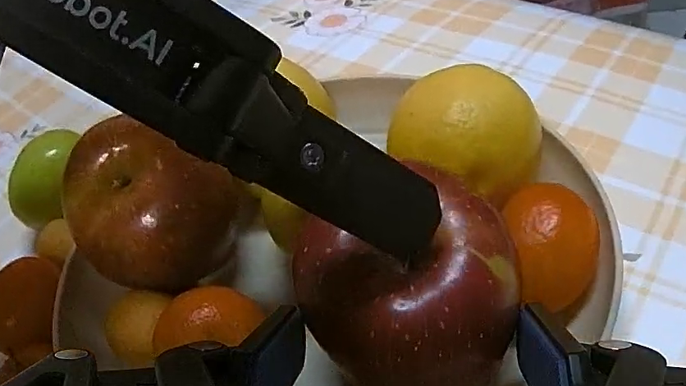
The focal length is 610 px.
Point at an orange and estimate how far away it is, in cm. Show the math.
Location: (551, 222)
Opposite edges: (543, 183), (570, 306)
Apparent span = √((570 - 543)² + (306 - 183)²) = 126 px
True span ≈ 4.0 cm
Distance from the camera = focal length × true span / apparent span = 610 × 4.0 / 126 = 19.4 cm
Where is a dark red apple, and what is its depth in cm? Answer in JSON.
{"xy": [423, 337], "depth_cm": 12.4}
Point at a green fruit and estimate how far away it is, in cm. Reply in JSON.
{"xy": [39, 167], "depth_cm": 22.7}
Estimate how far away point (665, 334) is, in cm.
18.6
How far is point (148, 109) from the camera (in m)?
0.07
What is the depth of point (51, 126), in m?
0.32
